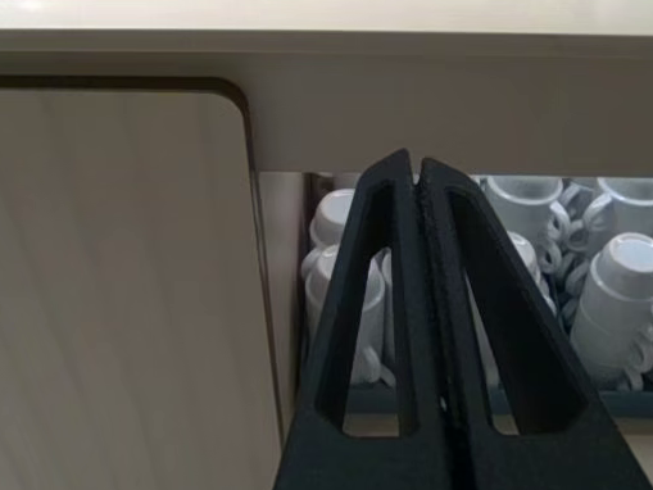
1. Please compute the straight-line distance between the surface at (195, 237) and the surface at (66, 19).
Between the surface at (195, 237) and the surface at (66, 19), the distance is 16.1 cm.
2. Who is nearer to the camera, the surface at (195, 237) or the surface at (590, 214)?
When the surface at (195, 237) and the surface at (590, 214) are compared by distance to the camera, the closer is the surface at (195, 237).
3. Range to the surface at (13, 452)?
From the viewpoint of this photo, the surface at (13, 452) is 76.1 cm away.
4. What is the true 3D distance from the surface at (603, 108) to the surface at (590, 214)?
The vector from the surface at (603, 108) to the surface at (590, 214) has a length of 35.6 cm.
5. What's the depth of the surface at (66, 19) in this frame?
From the look of it, the surface at (66, 19) is 46.1 cm from the camera.
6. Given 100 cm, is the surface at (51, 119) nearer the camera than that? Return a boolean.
True
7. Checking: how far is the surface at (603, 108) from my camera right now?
Seen from the camera, the surface at (603, 108) lies at a depth of 47.9 cm.
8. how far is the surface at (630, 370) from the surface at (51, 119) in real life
Between the surface at (51, 119) and the surface at (630, 370), the distance is 60.7 cm.
